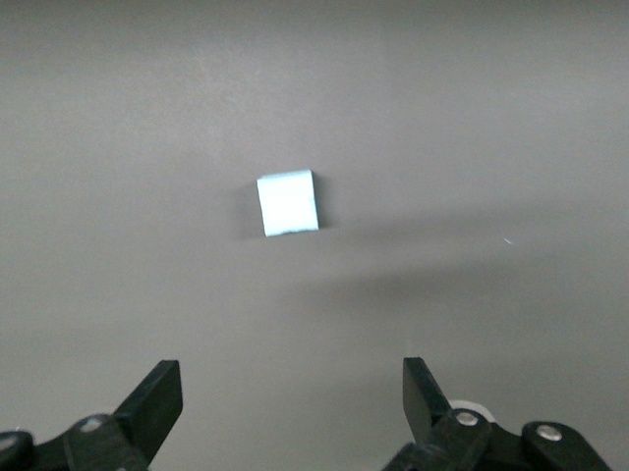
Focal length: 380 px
Prompt: I want to know how far the blue block near (289, 204) is from the spot at pixel (388, 373).
A. 411 millimetres
B. 277 millimetres
C. 187 millimetres
D. 126 millimetres
Response: B.

Prompt: For this image, is the camera closer to the spot at pixel (388, 373) or not, when compared with the blue block near (289, 204)?
A. Yes
B. No
Response: B.

Prompt: The spot at pixel (434, 402) or the spot at pixel (531, 407), farther from camera?
A. the spot at pixel (531, 407)
B. the spot at pixel (434, 402)
Response: A.

Prompt: Tell me the distance between the camera and the spot at pixel (83, 331).
A. 307 millimetres
B. 506 millimetres
Response: B.

Prompt: depth of the spot at pixel (280, 279)
A. 2047 millimetres
B. 241 millimetres
C. 492 millimetres
D. 1003 millimetres
Response: C.

Prompt: What is the depth value of the spot at pixel (444, 295)?
A. 1529 millimetres
B. 872 millimetres
C. 497 millimetres
Response: C.

Prompt: Please compute the straight-line distance between the spot at pixel (294, 57) and the spot at pixel (83, 331).
A. 445 millimetres
B. 292 millimetres
Response: A.

